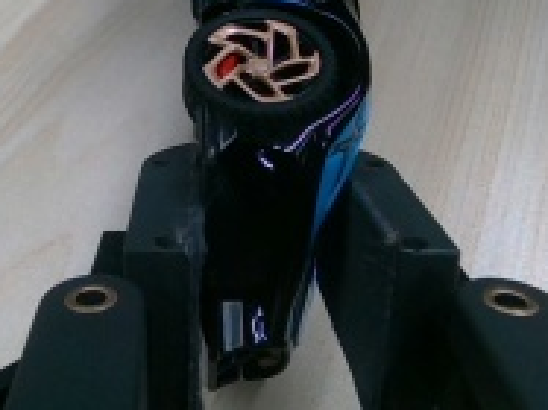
[request] Find the depth of the toy car seen at (271, 118).
[reply] approximately 70 mm
[request] Which sits closer to the camera, the point at (338, 71) or the point at (16, 139), in this frame?
[reply] the point at (338, 71)
[request] For this image, is the point at (420, 317) less than 170 mm away from the camera?
[reply] yes
[request] Please verify whether the lens is less than 63 mm from the point at (60, 203).
[reply] no
[request] hey which is further back, the point at (118, 288) or the point at (458, 19)
[reply] the point at (458, 19)
[request] Guess how far the point at (57, 241) is from the lens.
[reply] approximately 146 mm
[request] Estimate the distance that separates the point at (16, 139) and the toy car seen at (271, 118).
[reply] approximately 116 mm
